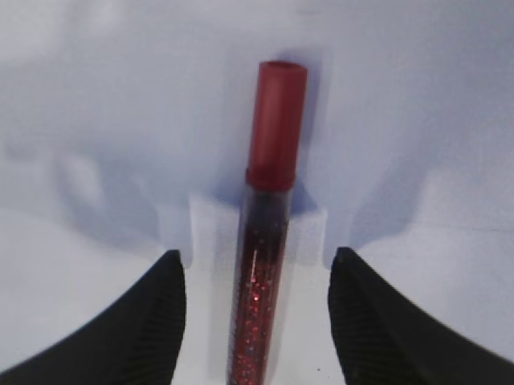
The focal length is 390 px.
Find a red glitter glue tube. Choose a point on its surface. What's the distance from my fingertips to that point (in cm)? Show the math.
Where the fingertips would meet: pixel (255, 259), depth: about 12.1 cm
Red glitter glue tube: pixel (283, 79), depth: about 9.5 cm
Forward = object depth - fingertip depth = 9.5 - 12.1 = -2.6 cm
Right of the fingertips: about 0.7 cm
Down from the fingertips: about -4.9 cm
Straight-line distance = sqrt(forward^2 + right^2 + down^2) = sqrt((-2.6)^2 + 0.7^2 + (-4.9)^2) = 5.6 cm
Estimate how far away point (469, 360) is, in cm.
6.5
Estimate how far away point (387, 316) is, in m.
0.080
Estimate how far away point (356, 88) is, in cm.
10.4
